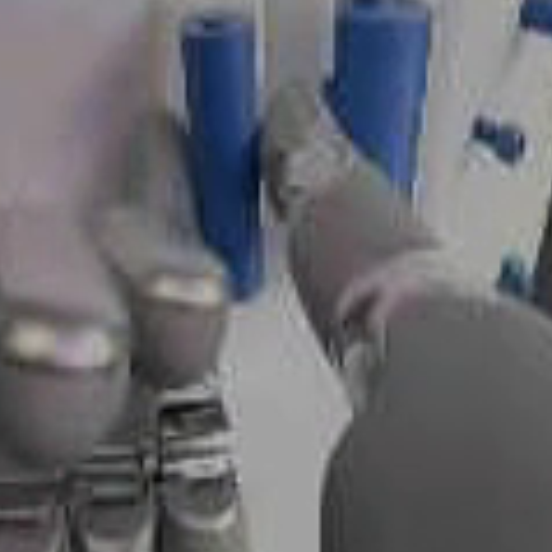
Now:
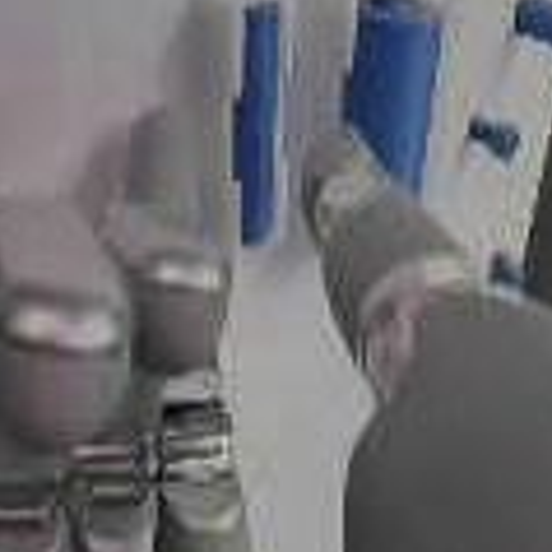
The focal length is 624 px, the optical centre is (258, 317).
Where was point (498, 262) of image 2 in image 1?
[507, 267]
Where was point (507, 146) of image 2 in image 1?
[514, 147]
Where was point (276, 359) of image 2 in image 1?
[259, 374]
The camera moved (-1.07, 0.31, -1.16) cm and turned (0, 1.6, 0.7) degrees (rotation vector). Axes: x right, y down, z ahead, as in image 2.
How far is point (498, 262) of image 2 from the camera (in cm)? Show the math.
Match in image 1: (507, 267)
Lens distortion: too large to triangulate
Depth ≈ 31.1 cm
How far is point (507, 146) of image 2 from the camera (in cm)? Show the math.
Match in image 1: (514, 147)
Lens distortion: too large to triangulate
Depth ≈ 22.9 cm
